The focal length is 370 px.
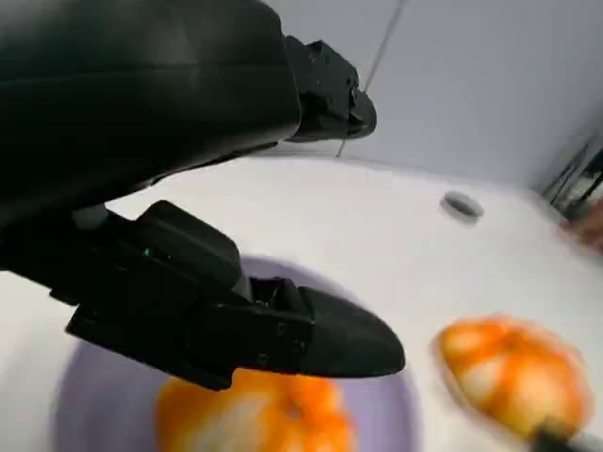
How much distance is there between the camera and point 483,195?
0.508m

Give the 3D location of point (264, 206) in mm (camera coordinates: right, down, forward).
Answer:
(-41, -20, 365)

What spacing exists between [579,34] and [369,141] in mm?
244

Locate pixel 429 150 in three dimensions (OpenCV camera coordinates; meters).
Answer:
(0.156, -0.099, 0.472)

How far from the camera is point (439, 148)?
471 mm

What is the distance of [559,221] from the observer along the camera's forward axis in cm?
51.4

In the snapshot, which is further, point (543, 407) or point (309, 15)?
point (309, 15)

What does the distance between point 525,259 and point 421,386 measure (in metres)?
0.238

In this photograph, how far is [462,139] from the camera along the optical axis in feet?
1.530

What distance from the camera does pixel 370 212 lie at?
0.408 m

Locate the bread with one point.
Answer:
(247,416)

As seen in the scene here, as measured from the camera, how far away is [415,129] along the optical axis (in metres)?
0.448

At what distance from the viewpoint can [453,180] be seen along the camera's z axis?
1.683 feet

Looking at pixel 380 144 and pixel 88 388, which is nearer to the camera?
pixel 88 388

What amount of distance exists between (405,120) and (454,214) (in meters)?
0.129

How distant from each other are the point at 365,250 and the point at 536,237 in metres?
0.252

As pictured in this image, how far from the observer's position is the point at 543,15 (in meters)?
0.373
